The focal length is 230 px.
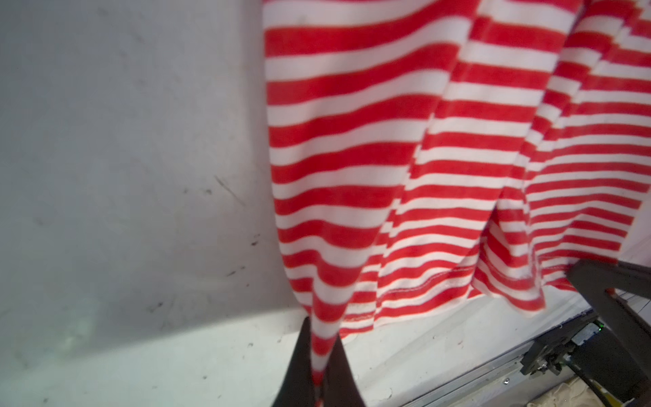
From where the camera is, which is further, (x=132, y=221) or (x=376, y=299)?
(x=376, y=299)

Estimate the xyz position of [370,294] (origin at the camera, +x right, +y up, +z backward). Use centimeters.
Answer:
(2.1, -3.7, -9.7)

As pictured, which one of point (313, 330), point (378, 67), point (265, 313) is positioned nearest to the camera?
point (378, 67)

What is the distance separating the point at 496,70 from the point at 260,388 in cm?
16.0

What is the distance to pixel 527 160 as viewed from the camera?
0.290 ft

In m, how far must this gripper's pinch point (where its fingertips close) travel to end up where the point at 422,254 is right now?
0.054

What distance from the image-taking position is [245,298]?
90mm

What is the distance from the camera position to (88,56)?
0.151 feet

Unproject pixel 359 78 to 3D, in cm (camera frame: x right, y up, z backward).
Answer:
(0.9, 2.7, -5.5)

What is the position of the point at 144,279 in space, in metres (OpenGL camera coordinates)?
(-0.055, -0.023, -0.072)

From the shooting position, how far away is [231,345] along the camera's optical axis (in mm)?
98

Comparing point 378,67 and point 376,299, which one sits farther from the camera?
point 376,299

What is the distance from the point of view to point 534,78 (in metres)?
0.065

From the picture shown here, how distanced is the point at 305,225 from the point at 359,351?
4.24 inches

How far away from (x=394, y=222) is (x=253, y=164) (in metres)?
0.054

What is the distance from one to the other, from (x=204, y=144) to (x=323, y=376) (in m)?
0.070

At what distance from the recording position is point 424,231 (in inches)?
3.61

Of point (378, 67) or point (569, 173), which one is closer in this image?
point (378, 67)

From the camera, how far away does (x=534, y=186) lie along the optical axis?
0.106 m

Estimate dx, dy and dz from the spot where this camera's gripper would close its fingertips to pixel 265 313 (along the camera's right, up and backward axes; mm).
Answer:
(-22, 6, -3)

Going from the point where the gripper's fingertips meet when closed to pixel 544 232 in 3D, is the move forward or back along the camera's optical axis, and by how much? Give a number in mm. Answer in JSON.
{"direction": "forward", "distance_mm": 31}

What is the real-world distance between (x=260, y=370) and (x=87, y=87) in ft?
0.400

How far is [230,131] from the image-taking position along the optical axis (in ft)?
0.200

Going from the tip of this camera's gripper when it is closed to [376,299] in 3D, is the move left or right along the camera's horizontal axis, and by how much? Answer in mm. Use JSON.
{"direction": "right", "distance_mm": 25}

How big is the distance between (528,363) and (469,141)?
36.4cm

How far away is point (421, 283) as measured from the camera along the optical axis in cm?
11.0

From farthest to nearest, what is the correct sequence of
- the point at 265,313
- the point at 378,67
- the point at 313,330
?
the point at 265,313 > the point at 313,330 > the point at 378,67
